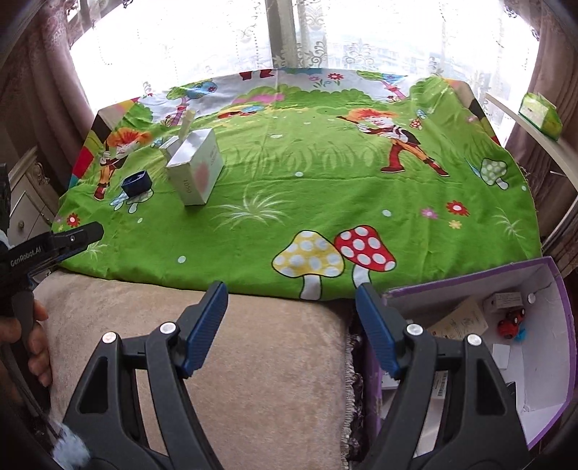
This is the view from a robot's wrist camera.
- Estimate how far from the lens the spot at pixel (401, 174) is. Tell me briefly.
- Roughly 10.9 inches from the viewpoint.
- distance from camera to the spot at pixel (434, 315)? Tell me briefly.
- 8.4 inches from the camera.
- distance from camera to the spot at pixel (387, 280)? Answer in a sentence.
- The camera is 7.2 inches from the spot at pixel (387, 280).
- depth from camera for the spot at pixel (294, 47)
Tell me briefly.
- Approximately 20.0 inches.
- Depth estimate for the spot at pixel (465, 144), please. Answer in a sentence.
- That's 11.8 inches.
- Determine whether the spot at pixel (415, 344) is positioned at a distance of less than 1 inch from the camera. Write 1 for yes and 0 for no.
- 0
